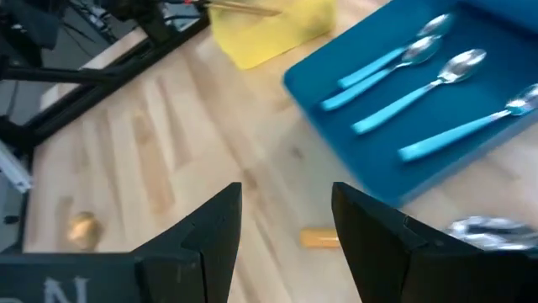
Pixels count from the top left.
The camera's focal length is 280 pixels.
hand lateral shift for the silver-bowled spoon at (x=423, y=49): 0.174 m right
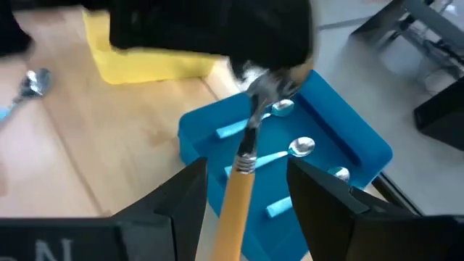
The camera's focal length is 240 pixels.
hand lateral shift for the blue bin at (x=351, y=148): 0.183 m right
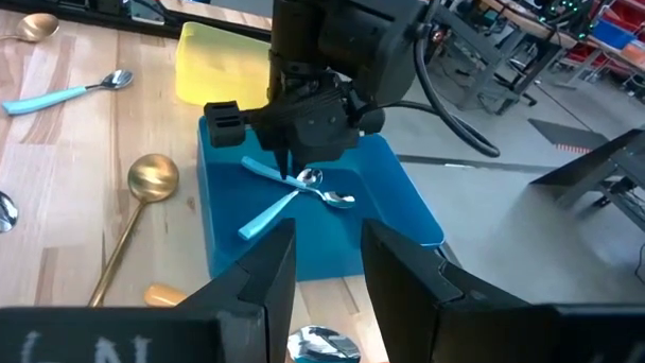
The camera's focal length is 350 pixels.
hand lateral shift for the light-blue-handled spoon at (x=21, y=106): 0.316 m left
